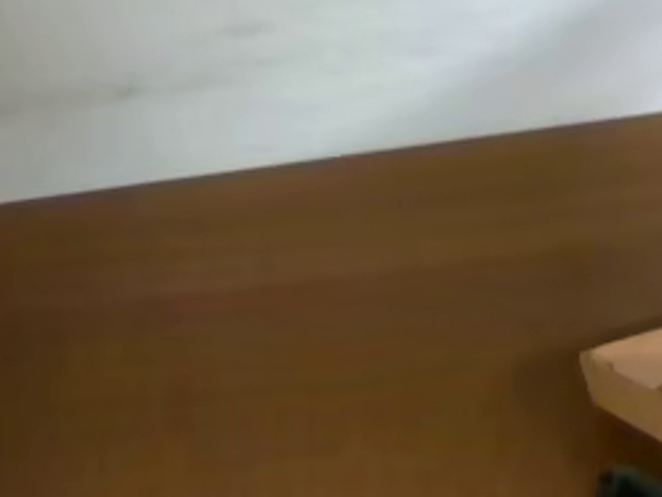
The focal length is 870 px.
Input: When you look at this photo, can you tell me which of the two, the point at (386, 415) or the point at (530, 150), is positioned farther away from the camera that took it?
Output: point at (530, 150)
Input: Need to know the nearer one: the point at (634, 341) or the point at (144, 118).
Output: point at (634, 341)
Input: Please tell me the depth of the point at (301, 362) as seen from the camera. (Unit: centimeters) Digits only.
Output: 73.1
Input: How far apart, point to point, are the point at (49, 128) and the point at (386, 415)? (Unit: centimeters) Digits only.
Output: 42.1
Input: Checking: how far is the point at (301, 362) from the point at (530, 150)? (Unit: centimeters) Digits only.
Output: 31.5
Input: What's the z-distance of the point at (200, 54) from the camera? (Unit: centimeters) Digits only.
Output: 77.3
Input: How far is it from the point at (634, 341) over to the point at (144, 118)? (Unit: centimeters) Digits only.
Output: 46.3
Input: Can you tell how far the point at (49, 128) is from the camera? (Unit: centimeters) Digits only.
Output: 81.7
